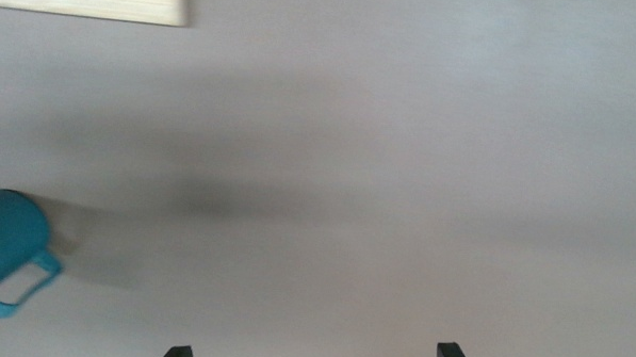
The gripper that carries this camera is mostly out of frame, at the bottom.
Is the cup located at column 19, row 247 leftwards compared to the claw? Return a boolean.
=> True
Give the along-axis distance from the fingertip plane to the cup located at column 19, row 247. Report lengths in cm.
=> 19.3 cm.
